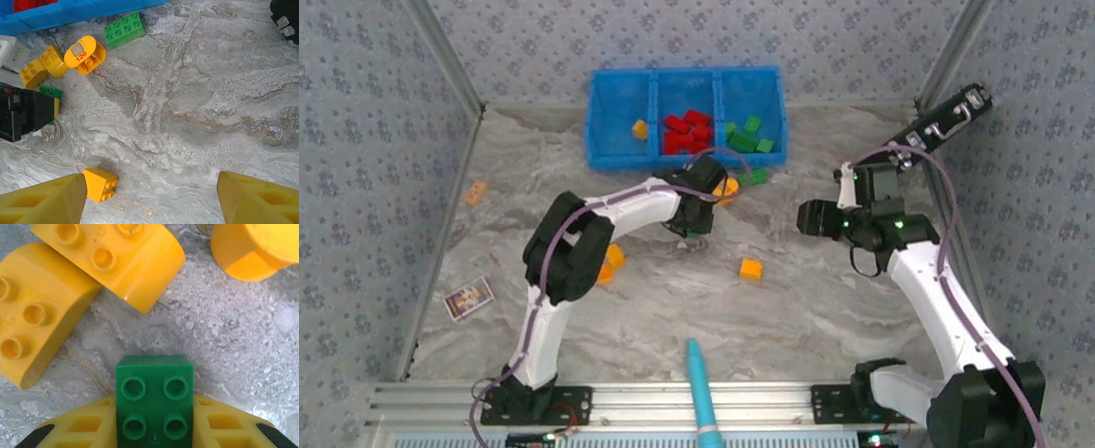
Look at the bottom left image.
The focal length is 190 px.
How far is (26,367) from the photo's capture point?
75mm

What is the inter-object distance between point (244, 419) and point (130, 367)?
0.147 feet

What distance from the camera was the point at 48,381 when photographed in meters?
0.095

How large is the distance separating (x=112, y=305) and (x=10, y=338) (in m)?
0.043

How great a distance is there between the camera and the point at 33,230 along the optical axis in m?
0.072

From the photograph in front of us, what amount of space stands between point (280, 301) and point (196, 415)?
6.9 centimetres

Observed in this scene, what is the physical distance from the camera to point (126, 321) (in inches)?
3.60

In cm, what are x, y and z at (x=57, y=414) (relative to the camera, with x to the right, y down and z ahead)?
(-4.8, 4.1, 9.7)

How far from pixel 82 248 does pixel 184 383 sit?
0.064m

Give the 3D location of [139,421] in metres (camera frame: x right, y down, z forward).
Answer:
(-0.004, 0.032, 0.069)

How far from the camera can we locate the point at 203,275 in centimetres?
8.9

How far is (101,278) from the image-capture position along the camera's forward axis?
71 mm

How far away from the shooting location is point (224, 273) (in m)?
0.088

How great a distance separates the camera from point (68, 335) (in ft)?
0.300

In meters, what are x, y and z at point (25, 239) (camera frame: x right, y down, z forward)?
(-0.059, -0.046, 0.088)

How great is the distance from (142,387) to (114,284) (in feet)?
0.134

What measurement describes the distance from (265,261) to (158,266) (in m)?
0.043

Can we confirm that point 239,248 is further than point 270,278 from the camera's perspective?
No

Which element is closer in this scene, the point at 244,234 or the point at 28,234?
the point at 244,234

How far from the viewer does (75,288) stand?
7.5 centimetres
